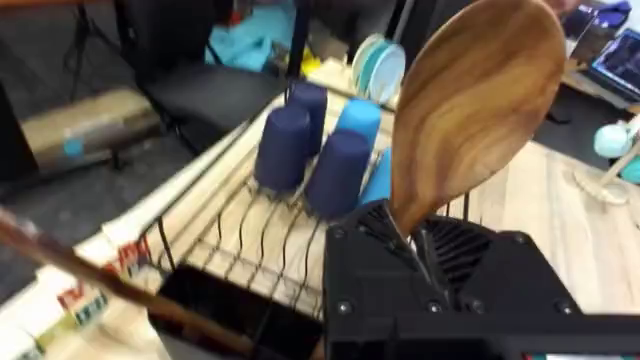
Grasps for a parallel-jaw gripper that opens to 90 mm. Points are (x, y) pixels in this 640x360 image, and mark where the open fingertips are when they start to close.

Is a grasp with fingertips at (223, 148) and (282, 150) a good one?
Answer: No

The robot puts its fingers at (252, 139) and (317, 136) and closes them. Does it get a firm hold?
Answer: Yes

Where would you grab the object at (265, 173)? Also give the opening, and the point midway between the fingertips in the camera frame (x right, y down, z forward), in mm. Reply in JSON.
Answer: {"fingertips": [[255, 132], [316, 143]], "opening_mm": 80, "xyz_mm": [-40, -59, 468]}

